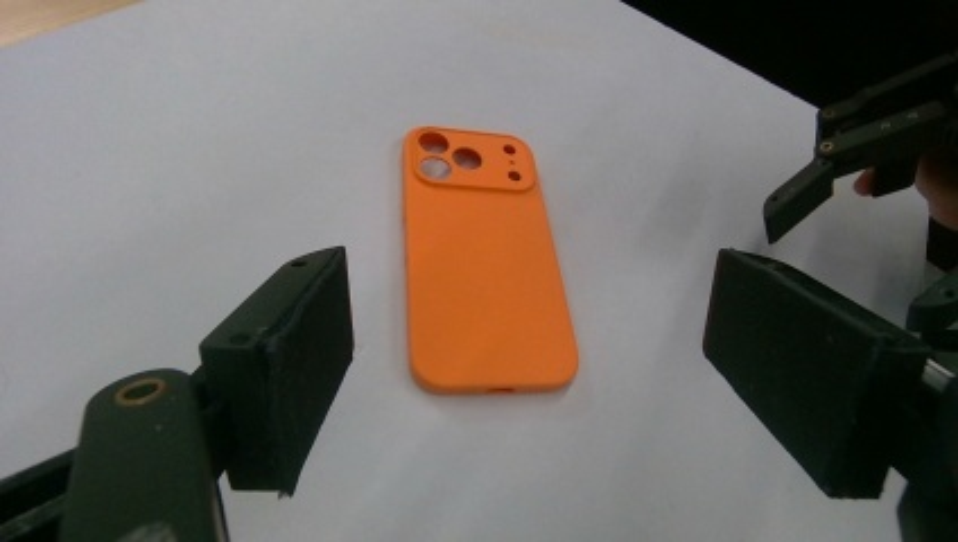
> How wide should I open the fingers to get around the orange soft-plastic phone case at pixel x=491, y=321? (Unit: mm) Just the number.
73
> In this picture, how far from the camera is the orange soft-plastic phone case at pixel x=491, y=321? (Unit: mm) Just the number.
219
